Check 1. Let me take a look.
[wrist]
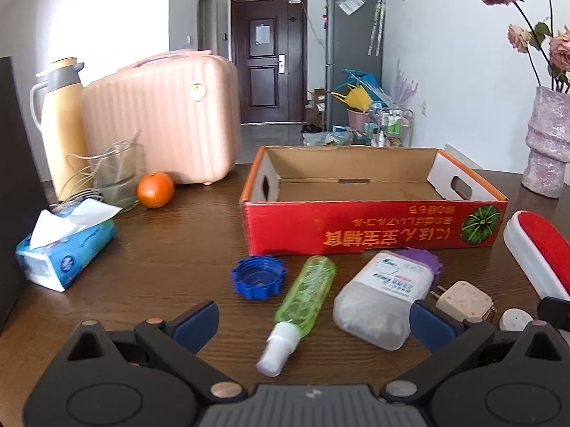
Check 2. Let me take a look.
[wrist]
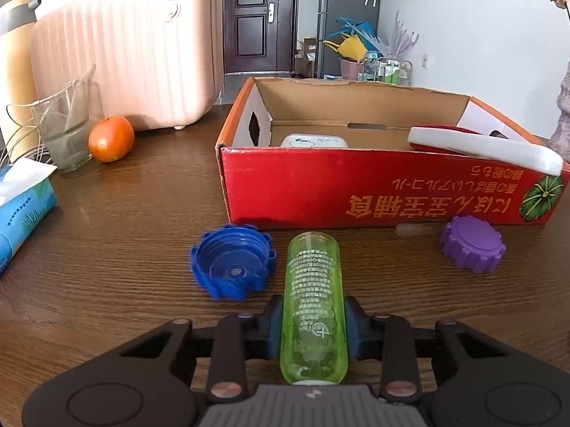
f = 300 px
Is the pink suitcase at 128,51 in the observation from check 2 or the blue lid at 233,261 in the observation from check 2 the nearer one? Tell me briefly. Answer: The blue lid, I think.
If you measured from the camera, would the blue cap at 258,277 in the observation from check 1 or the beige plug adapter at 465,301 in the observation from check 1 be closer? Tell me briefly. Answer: Pretty sure it's the beige plug adapter.
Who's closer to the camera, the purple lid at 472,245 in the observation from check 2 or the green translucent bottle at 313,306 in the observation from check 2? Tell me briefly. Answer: Closer: the green translucent bottle
